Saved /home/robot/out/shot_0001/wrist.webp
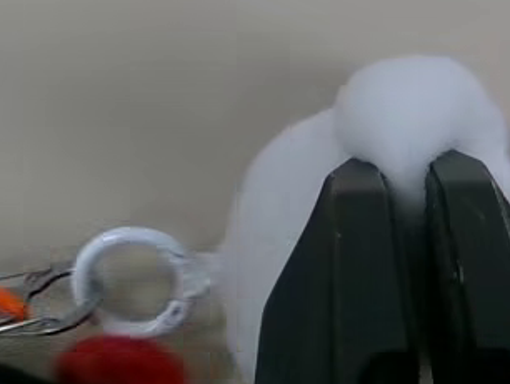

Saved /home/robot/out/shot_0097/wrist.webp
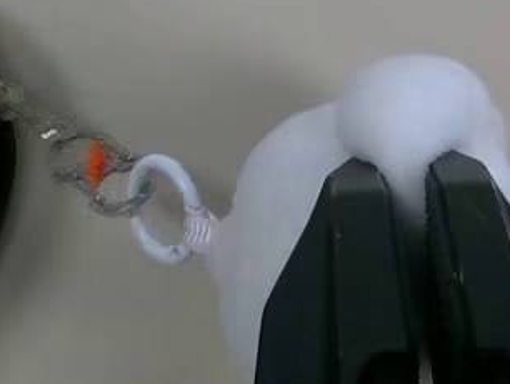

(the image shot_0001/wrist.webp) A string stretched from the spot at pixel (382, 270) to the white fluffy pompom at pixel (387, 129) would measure 2.6 centimetres.
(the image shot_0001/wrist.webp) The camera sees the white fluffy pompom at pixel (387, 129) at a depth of 8.7 centimetres.
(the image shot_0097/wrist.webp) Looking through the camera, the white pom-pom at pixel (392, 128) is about 8.7 centimetres away.
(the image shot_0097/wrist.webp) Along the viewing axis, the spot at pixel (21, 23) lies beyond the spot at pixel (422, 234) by 12.2 centimetres.
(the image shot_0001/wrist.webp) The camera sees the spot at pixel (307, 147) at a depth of 10.5 centimetres.
